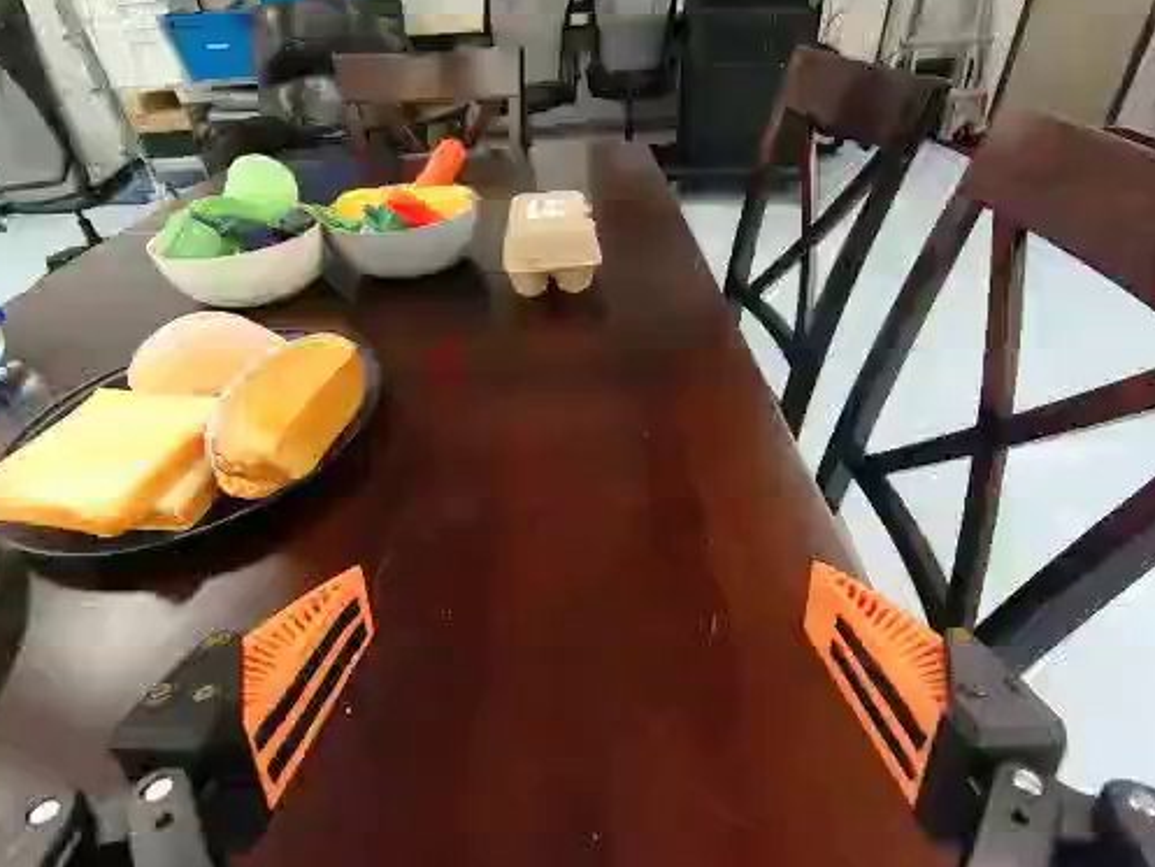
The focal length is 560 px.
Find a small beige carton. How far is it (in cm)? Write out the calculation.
Pixel: (554, 242)
Edge pixels: (503, 244), (598, 244)
Size in pixels = 598 - 503 = 95 px
True size: about 9.3 cm
Distance from the camera = focal length * true size / size in pixels = 560 * 9.3 / 95 = 54.8 cm
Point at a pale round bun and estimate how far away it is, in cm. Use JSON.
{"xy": [203, 354], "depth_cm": 41.5}
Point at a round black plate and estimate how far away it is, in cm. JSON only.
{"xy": [173, 540], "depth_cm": 32.4}
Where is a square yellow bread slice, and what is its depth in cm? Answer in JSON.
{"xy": [84, 456], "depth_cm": 33.8}
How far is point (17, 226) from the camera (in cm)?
321.5
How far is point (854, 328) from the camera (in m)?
1.918
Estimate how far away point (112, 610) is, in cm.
30.1
